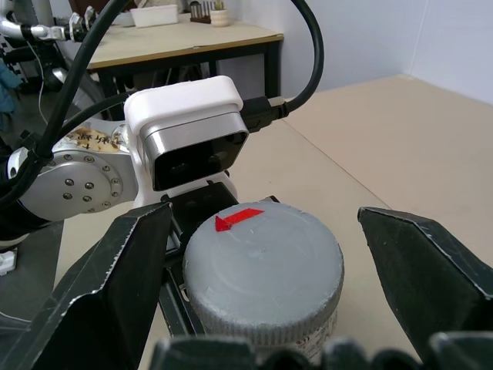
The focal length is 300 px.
The grey ribbed lid has a width of 4.9 centimeters.
Looking through the camera, the grey ribbed lid is about 8.9 centimeters away.
